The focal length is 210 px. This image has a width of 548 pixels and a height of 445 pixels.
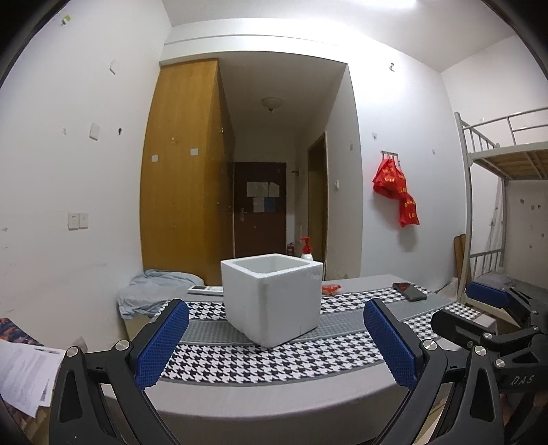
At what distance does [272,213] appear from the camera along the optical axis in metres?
4.229

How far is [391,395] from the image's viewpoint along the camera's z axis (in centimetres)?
24.5

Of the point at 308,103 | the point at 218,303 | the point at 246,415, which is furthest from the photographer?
the point at 308,103

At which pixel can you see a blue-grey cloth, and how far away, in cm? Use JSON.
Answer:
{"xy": [150, 290], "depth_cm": 125.4}

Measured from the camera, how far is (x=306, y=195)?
130.01 inches

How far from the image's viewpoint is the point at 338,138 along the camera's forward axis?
6.567 ft

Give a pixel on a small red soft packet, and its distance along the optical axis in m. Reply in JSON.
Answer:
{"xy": [331, 289], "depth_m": 0.690}

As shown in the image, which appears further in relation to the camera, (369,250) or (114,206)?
(369,250)

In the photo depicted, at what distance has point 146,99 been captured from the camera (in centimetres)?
128.8

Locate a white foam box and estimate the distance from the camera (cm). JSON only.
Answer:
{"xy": [272, 300], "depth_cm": 38.1}

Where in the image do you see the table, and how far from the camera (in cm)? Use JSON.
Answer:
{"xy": [274, 401], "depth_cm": 25.0}

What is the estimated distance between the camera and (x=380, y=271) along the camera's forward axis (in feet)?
5.573

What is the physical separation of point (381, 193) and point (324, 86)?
153.4 centimetres

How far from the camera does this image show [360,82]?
149.5 centimetres

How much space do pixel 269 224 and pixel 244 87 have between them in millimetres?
2687

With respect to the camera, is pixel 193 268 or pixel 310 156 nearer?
pixel 193 268

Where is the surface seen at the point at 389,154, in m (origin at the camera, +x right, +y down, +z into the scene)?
(1.036, -0.761, 1.598)

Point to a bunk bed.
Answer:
(506, 161)

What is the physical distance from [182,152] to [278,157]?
2.896 m

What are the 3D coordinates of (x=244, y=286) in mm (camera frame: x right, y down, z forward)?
(-61, 96, 408)

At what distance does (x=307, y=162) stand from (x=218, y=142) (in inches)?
62.92

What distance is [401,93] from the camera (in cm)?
154.8
